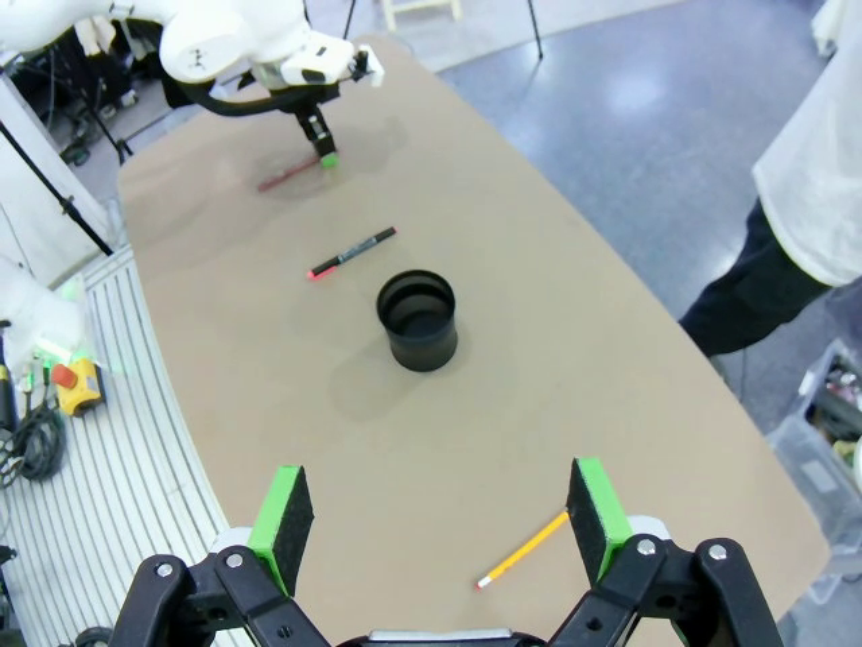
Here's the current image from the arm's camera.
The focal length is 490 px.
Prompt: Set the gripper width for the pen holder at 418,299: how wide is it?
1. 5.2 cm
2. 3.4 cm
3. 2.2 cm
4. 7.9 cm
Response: 4.

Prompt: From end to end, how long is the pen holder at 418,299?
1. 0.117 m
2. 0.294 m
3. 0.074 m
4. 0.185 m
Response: 1.

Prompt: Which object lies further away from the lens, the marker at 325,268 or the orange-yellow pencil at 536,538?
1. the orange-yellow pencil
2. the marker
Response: 2.

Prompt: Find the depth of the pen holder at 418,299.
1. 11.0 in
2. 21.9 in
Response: 2.

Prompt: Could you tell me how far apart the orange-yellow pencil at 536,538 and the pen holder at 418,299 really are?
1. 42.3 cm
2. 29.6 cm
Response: 2.

